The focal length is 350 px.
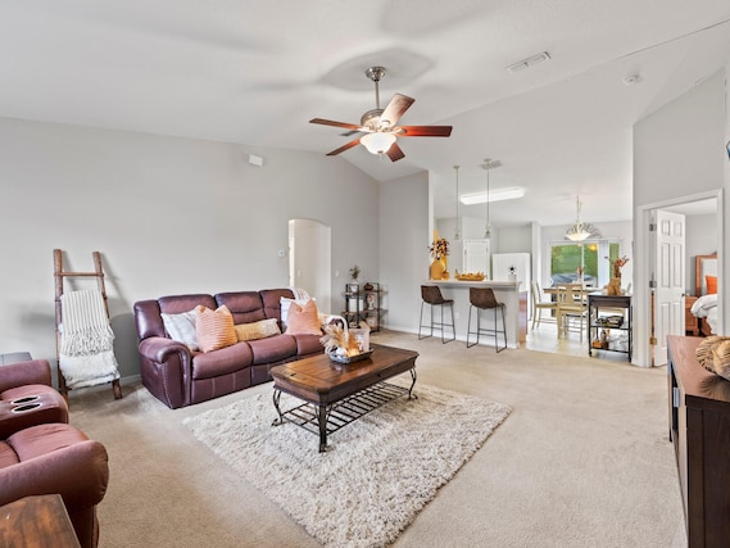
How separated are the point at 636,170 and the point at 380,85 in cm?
313

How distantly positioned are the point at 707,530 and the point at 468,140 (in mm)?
4615

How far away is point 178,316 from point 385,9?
3.39 metres

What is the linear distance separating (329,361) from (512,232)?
7595mm

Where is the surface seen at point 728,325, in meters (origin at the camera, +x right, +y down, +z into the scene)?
(3.09, 0.44, 2.85)

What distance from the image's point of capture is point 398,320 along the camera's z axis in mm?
6630

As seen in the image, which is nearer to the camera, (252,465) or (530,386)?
(252,465)

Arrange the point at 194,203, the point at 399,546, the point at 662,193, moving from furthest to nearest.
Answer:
the point at 194,203 > the point at 662,193 > the point at 399,546

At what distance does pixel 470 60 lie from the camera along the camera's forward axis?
9.90ft

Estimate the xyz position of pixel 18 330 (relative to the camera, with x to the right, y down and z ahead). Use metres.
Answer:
(-3.21, 0.52, 3.40)

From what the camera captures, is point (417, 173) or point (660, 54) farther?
point (417, 173)

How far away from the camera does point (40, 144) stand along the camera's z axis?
3.49m

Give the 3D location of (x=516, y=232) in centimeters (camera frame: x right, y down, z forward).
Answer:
(397, -107, 899)

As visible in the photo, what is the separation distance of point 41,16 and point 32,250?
217 cm

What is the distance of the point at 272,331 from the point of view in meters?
4.30

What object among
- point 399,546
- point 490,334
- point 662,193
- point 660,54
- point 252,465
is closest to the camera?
point 399,546

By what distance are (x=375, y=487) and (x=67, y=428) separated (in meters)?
1.69

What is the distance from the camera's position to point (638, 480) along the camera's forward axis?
197cm

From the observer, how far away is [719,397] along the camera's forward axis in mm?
1144

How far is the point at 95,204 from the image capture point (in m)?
3.78

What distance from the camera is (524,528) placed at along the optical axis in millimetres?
1668

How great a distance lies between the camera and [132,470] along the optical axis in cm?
228

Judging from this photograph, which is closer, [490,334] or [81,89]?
[81,89]
